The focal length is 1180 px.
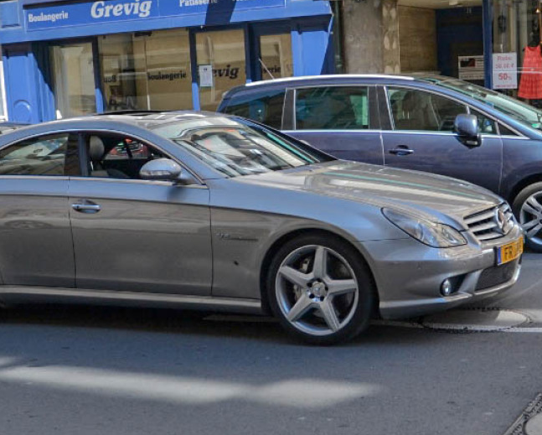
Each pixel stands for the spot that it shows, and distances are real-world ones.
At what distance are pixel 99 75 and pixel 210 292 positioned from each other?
13.4 metres

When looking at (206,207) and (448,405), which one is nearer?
(448,405)

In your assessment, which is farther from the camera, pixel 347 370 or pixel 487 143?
pixel 487 143

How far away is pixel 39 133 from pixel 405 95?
14.0 feet

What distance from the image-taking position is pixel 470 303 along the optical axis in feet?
26.0

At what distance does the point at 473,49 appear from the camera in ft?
58.3

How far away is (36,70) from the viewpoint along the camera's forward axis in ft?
68.6

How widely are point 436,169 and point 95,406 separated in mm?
5780

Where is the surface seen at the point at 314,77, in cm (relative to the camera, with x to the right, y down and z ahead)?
(44, -142, 1205)

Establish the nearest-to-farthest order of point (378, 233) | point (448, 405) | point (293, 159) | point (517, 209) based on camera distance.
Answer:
point (448, 405), point (378, 233), point (293, 159), point (517, 209)

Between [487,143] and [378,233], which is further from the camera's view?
[487,143]

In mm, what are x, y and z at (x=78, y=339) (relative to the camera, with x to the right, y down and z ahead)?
(-1291, 815, 7951)

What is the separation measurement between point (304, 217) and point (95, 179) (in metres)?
1.70

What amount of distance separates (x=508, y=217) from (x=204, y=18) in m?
11.6

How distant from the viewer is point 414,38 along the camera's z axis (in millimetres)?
17967

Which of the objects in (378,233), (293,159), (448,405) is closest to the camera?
(448,405)

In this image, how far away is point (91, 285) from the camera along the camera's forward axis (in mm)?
8069

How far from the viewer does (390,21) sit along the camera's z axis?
17580mm

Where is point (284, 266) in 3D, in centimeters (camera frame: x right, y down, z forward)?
(8, 31, 732)

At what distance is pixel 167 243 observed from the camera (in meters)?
7.71

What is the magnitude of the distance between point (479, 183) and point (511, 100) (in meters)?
1.12

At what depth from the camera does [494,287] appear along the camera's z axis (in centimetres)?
745

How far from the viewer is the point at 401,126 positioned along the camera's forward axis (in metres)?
11.5
